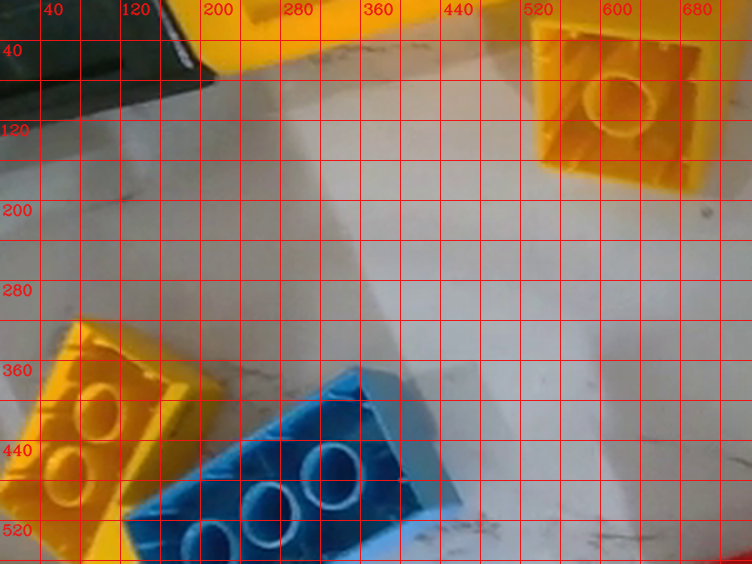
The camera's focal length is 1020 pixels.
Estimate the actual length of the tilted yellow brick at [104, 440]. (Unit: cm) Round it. The estimate for the length of the tilted yellow brick at [104, 440] is 5 centimeters.
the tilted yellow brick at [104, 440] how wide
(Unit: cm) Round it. In reality, the tilted yellow brick at [104, 440] is 4 centimeters wide.
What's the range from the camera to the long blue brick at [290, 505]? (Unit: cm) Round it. In camera coordinates, the long blue brick at [290, 505] has a depth of 21 centimeters.
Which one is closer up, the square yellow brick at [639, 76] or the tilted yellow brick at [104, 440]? Depth-wise, of the square yellow brick at [639, 76] and the tilted yellow brick at [104, 440], the nearer is the square yellow brick.
